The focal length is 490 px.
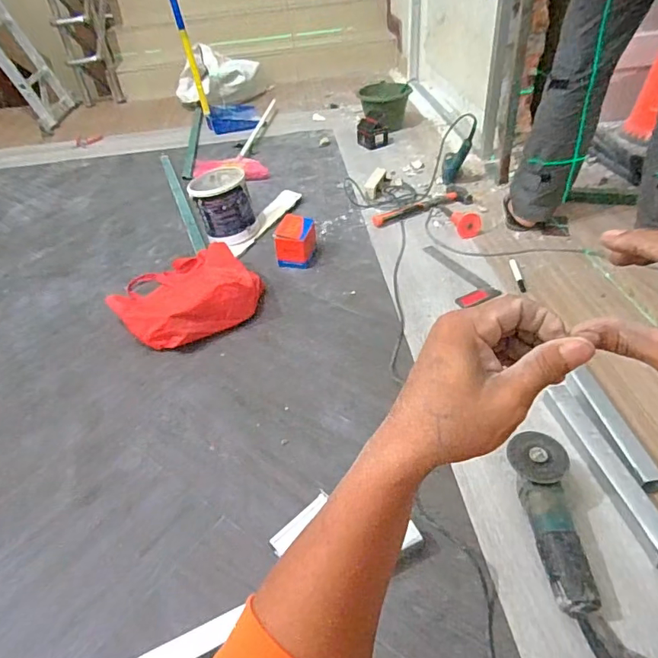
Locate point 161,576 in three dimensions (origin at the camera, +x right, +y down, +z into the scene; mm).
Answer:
(-277, 410, 812)

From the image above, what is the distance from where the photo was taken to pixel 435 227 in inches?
60.01

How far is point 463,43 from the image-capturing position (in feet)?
7.269

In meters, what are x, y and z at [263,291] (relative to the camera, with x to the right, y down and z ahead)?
(-0.176, -0.102, 1.323)

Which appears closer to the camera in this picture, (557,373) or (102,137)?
(557,373)

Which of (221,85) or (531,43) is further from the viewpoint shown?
(221,85)

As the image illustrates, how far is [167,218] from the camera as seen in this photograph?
167.6 cm

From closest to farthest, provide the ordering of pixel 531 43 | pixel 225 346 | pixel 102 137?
pixel 225 346
pixel 531 43
pixel 102 137

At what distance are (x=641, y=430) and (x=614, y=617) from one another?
0.365 m

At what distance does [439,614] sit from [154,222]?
4.727ft

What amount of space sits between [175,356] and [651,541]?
101.8 cm

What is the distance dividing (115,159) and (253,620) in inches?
89.65

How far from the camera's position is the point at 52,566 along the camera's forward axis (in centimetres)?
83.5

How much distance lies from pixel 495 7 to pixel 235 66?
4.501 ft

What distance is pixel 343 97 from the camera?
8.406 feet

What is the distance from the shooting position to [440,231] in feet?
4.947

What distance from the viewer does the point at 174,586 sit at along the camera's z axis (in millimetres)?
800

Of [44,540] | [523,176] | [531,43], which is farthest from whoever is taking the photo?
[531,43]

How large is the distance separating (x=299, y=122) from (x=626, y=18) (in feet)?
4.960

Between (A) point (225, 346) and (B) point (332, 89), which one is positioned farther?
(B) point (332, 89)

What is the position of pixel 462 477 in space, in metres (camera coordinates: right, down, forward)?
(0.244, 0.271, 0.892)

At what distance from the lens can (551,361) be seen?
300mm

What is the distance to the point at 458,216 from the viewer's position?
1.507 metres
